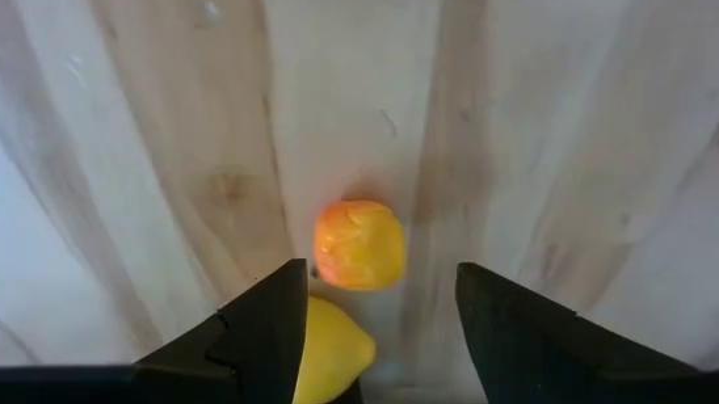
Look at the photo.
the smooth yellow fruit @ column 331, row 353 depth estimate = 166 mm.
the dimpled orange fruit @ column 358, row 243 depth estimate = 130 mm.
pixel column 9, row 146 depth estimate = 127 mm.
pixel column 24, row 224 depth estimate = 149 mm.
pixel column 585, row 371 depth estimate = 59 mm.
pixel column 524, row 81 depth estimate = 123 mm.
camera range to pixel column 79, row 209 = 145 mm.
dist the dimpled orange fruit @ column 358, row 243 to pixel column 524, row 81 = 67 mm.
